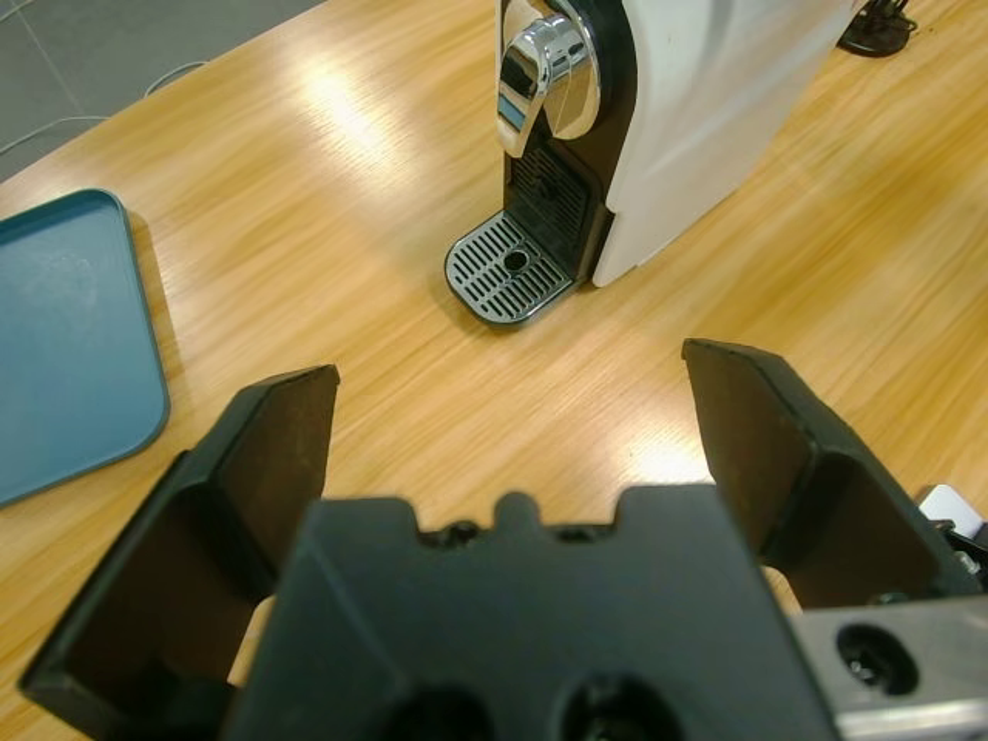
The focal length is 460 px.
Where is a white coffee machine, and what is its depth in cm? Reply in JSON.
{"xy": [639, 107], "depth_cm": 20.2}
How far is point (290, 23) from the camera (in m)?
0.45
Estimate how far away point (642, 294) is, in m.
0.37
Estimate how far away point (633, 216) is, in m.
0.29
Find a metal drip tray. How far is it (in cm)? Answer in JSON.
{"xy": [502, 274], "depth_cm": 34.8}
